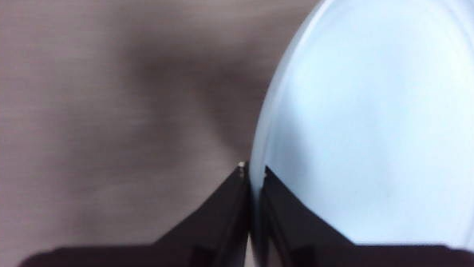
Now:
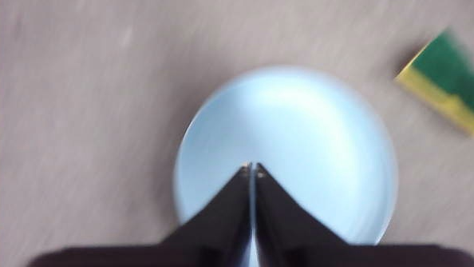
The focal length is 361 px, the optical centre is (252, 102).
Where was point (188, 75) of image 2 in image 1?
[172, 23]
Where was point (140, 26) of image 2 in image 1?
out of view
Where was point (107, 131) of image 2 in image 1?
[60, 86]
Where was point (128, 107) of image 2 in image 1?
[90, 57]
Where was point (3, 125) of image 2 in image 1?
out of view
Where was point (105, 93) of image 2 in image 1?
[60, 33]
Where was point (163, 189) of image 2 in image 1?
[129, 168]
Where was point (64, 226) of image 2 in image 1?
out of view
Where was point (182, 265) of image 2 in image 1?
on the gripper
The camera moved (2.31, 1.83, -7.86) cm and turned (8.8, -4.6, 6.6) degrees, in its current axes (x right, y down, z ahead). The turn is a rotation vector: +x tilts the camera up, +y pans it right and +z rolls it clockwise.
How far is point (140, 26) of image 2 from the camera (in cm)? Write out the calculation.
In image 1: out of view, so can't triangulate
Estimated depth ~ 44.1 cm
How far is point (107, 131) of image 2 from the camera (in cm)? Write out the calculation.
In image 1: (60, 86)
Lens distortion: small
Without the rotation = (60, 86) rotated by (-8.8, 4.6, -6.6) degrees = (97, 161)
Parallax in y = 161 - 131 = 30 px
Pixels from centre = 161 - 102 = 59 px
Depth = (focal length * move down - pixels from centre * move ahead) / parallax = (361 * 1.83 - 59 * (-7.86)) / 30 = (660.63 - (-463.74)) / 30 = 1124.37 / 30 = 37.5 cm
